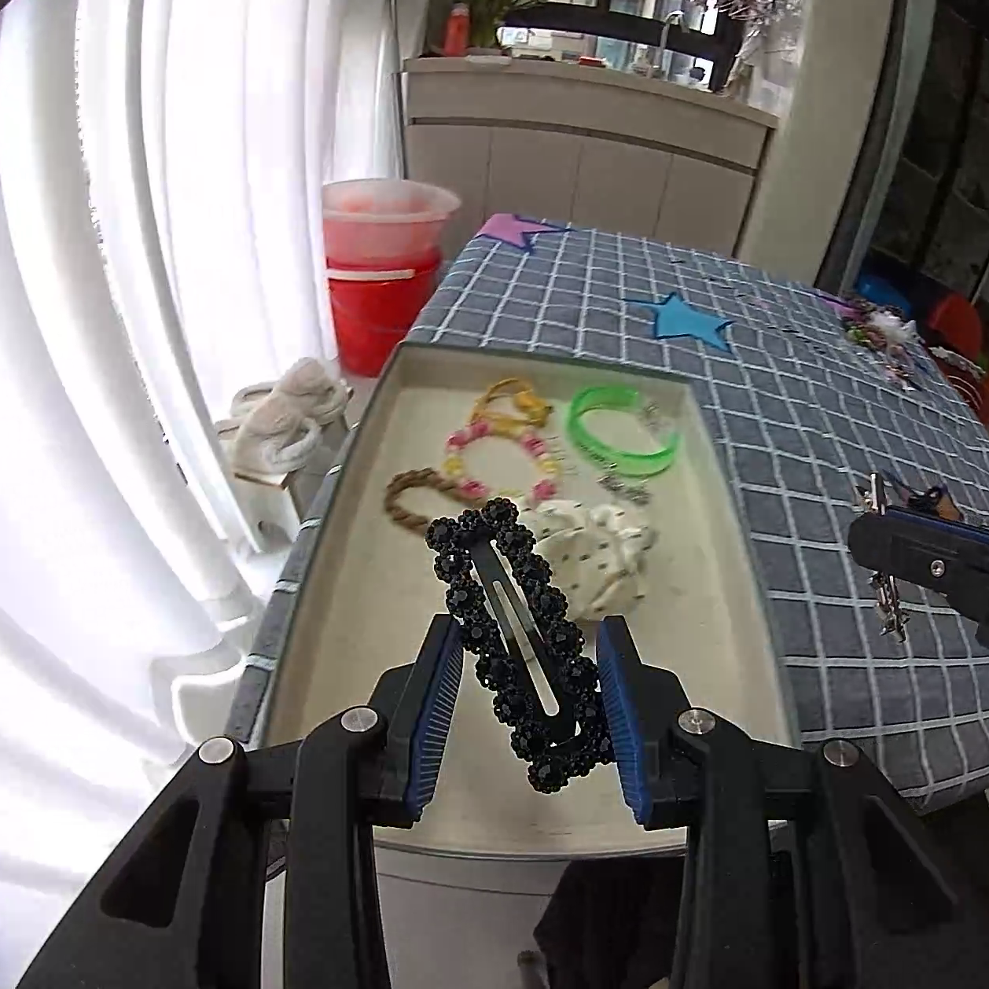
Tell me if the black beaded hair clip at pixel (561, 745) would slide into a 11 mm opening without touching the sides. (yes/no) No.
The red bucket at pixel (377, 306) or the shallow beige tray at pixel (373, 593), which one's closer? The shallow beige tray.
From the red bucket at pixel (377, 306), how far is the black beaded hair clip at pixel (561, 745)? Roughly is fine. 118 cm.
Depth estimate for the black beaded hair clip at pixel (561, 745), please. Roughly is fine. 11 cm.
